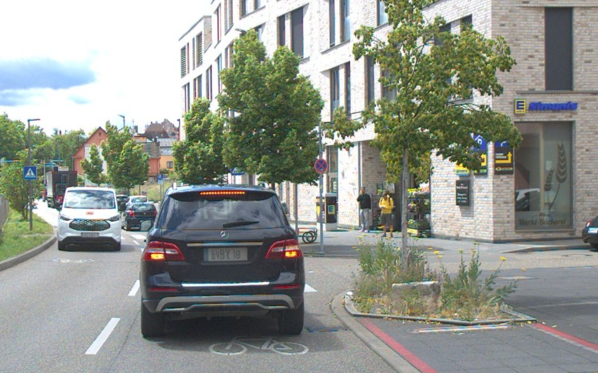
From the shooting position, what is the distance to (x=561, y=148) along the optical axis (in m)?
27.8

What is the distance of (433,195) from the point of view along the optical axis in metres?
31.1

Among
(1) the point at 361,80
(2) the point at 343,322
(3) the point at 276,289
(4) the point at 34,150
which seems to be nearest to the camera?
(3) the point at 276,289

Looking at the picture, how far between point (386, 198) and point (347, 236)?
6.60ft

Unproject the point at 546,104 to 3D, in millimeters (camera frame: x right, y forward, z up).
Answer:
(7511, 27024, 2368)

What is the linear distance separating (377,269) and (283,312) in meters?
5.25

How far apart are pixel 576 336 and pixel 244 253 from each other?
3608 mm

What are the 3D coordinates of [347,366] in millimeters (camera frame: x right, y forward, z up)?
(466, 8361, -1654)

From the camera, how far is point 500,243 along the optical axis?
2694 centimetres

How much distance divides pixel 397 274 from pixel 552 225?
16.3 metres

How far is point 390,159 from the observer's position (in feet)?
48.0

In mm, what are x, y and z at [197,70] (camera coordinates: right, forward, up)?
(-8259, 70441, 8990)

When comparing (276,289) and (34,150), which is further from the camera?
(34,150)

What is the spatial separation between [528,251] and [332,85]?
58.3 ft

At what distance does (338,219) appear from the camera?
37.6 meters

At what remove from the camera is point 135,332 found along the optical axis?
410 inches

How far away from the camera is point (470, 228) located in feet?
94.2

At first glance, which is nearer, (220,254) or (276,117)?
(220,254)

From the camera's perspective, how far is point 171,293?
9.21m

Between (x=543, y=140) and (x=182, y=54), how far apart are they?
177 ft

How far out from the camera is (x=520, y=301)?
12.4 metres

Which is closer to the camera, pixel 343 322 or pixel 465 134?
pixel 343 322

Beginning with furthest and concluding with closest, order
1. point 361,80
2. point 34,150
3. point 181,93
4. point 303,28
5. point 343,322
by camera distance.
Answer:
1. point 181,93
2. point 34,150
3. point 303,28
4. point 361,80
5. point 343,322
